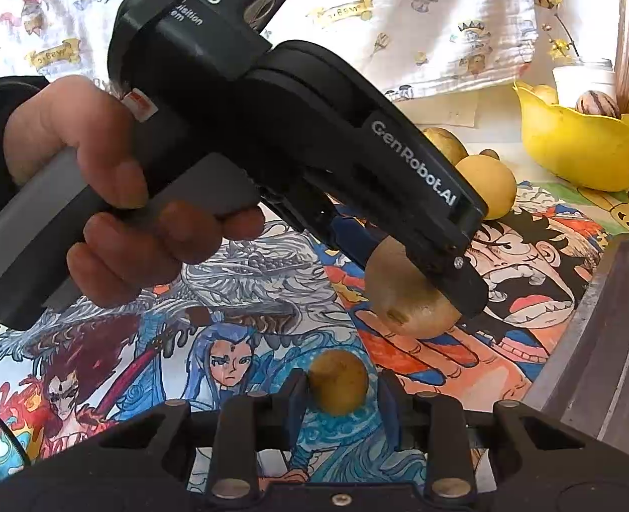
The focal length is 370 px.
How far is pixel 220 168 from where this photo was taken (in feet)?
0.428

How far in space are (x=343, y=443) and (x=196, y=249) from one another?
97 mm

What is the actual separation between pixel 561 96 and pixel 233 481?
0.492m

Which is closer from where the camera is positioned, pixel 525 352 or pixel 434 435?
pixel 434 435

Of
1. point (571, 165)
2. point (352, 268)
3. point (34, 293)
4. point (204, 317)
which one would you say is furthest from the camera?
point (571, 165)

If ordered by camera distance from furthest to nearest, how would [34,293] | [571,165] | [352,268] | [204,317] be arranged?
1. [571,165]
2. [352,268]
3. [204,317]
4. [34,293]

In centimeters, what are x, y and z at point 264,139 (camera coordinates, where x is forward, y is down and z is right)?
(11.5, -3.7, -1.6)

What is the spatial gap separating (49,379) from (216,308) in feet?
0.357

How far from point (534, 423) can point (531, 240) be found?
0.245 meters

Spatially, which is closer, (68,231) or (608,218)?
(68,231)

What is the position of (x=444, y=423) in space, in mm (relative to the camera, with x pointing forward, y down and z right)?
(76, 38, 30)

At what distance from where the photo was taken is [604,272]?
0.674ft

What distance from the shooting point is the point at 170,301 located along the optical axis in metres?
0.221

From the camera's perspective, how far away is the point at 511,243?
26.9 cm

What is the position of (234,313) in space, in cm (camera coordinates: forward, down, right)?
(21.0, 3.2, -4.6)

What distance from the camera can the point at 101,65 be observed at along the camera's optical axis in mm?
307

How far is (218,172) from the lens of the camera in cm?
13.1

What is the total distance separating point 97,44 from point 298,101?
1.148ft

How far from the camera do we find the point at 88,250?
105mm

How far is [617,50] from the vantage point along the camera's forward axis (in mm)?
369

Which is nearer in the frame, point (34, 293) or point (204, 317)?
point (34, 293)

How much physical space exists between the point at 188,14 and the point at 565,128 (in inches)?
15.53

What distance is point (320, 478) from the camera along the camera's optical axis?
13.0 cm
